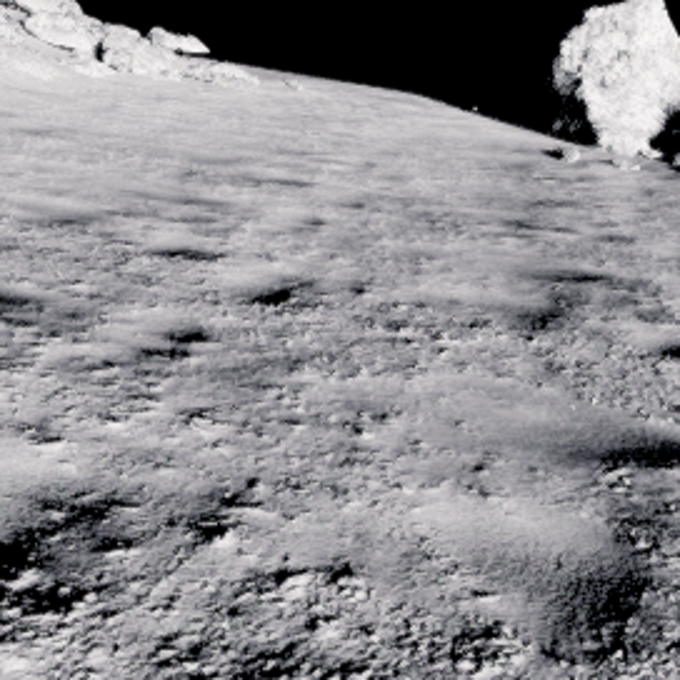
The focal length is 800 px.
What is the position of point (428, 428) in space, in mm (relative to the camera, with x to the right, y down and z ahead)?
(470, 497, 4248)

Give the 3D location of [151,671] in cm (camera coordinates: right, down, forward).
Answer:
(-54, 94, 213)

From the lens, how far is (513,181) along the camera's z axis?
1342 centimetres

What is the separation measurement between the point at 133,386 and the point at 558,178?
11.3 m

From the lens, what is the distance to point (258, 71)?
68.0 feet

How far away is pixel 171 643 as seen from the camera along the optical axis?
2254 millimetres

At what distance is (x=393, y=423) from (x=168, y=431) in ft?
3.98

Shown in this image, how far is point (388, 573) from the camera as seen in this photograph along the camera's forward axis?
281cm

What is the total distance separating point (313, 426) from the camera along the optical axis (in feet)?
13.3

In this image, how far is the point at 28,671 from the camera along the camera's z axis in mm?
2035

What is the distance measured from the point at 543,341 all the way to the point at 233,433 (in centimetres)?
326

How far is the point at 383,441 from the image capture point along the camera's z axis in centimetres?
399

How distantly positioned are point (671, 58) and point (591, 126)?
293 cm

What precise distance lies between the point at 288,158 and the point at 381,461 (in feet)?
30.2

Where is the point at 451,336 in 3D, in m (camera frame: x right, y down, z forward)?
(0.83, 0.02, 6.09)

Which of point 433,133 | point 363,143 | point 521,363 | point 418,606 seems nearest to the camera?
point 418,606

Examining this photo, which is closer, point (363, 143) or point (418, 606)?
point (418, 606)

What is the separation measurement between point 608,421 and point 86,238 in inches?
173

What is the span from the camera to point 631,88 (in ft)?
58.8

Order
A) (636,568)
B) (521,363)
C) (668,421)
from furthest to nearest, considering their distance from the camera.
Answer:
1. (521,363)
2. (668,421)
3. (636,568)

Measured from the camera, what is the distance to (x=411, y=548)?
9.86 ft

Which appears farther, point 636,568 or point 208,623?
point 636,568

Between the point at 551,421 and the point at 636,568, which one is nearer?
the point at 636,568
